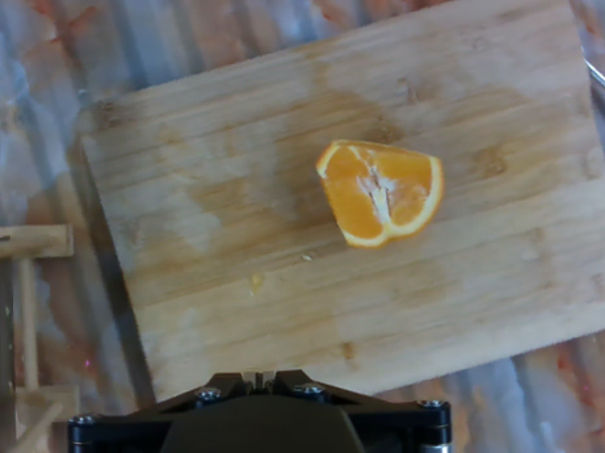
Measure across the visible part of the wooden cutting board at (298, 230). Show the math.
Physical size ≈ 32.3 cm
Opposite edges: (126, 280), (600, 144)
Apparent size = sqrt((600 - 126)^2 + (280 - 144)^2) = 493 px
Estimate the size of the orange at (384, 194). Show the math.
Physical size ≈ 7.2 cm
Opposite edges: (326, 194), (442, 194)
Apparent size = 442 - 326 = 116 px
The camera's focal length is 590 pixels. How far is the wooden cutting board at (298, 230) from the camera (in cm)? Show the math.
Distance from the camera = focal length * physical size / apparent size = 590 * 32.3 / 493 = 38.7 cm
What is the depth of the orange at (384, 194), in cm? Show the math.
Distance from the camera = focal length * physical size / apparent size = 590 * 7.2 / 116 = 36.6 cm
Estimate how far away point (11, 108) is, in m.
0.402
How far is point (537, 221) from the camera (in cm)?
39.0
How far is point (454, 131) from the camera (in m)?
0.388
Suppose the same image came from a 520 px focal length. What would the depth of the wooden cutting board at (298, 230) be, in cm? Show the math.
Distance from the camera = focal length * physical size / apparent size = 520 * 32.3 / 493 = 34.1 cm
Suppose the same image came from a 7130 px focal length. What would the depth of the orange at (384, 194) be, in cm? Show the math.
Distance from the camera = focal length * physical size / apparent size = 7130 * 7.2 / 116 = 442.6 cm
